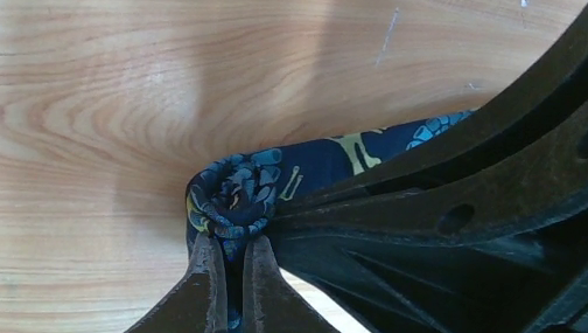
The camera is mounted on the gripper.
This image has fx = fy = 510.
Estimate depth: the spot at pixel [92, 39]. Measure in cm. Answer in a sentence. Seen from the camera, the spot at pixel [92, 39] lies at a depth of 15.0 cm.
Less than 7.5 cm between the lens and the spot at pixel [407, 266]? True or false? false
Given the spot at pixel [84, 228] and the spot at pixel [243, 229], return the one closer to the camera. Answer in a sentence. Between the spot at pixel [243, 229] and the spot at pixel [84, 228], the nearer to the camera turns out to be the spot at pixel [243, 229].
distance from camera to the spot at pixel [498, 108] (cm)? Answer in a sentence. From where the picture was taken, the spot at pixel [498, 108] is about 12.7 cm away.
